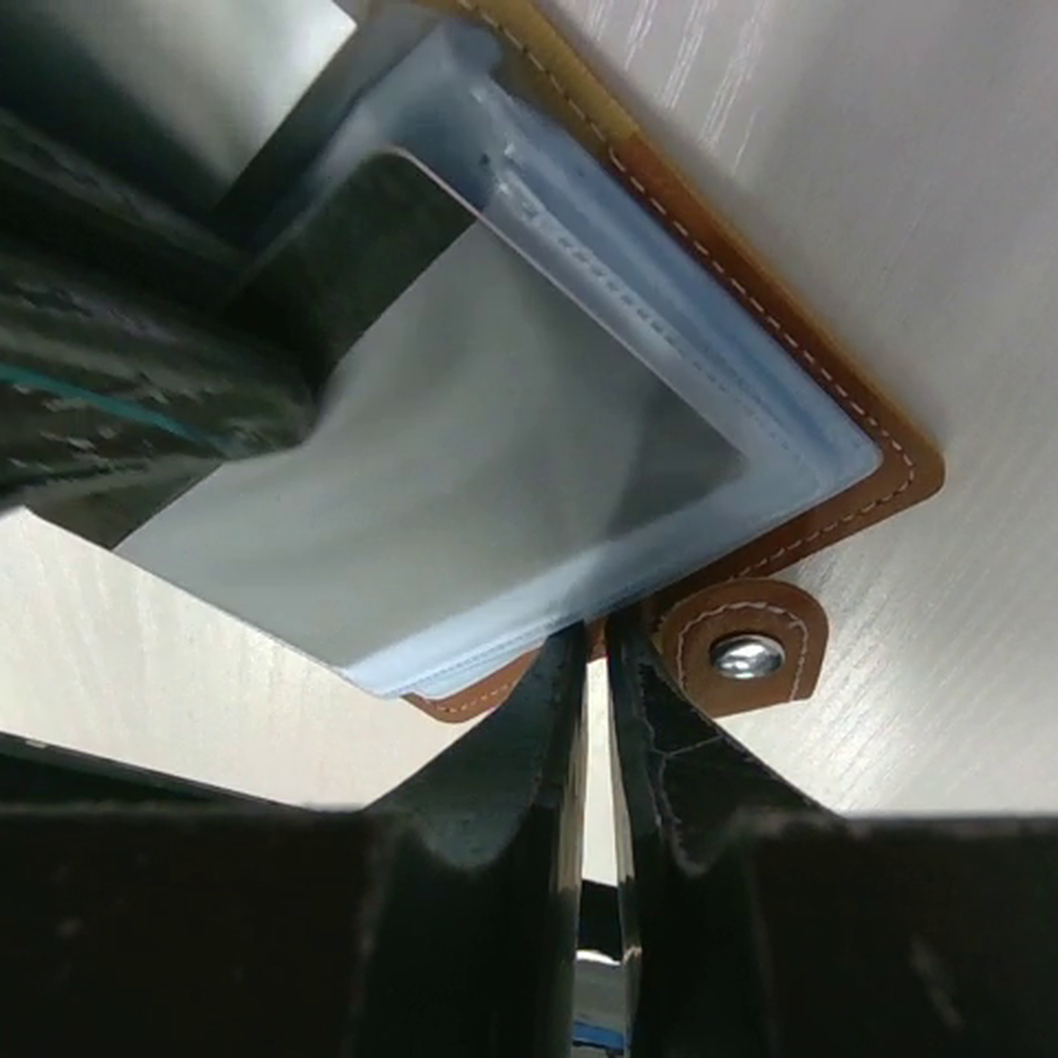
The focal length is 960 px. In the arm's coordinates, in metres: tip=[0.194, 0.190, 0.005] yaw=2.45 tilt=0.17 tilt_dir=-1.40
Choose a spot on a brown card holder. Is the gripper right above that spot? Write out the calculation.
Brown card holder: pixel (717, 600)
Where the gripper would land: (599, 621)
Gap right in the image ≈ 0.018 m
Gap up in the image ≈ 0.020 m
Image right, in the arm's axes = (cos(yaw), sin(yaw)) = (cos(2.45), sin(2.45)) = (-0.770, 0.638)
Image up, in the arm's axes = (-sin(yaw), cos(yaw)) = (-0.638, -0.770)
Move = gap right * image right + gap up * image up = 0.018 * (-0.770, 0.638) + 0.020 * (-0.638, -0.770) = (-0.027, -0.004) m
Target = tip + move = (0.194, 0.190) + (-0.027, -0.004) = (0.167, 0.186) m
Length of the move = sqrt((-0.027)^2 + (-0.004)^2) = 0.027 m
Lined up (within 0.02 m)? 0.027 >= 0.02, so no
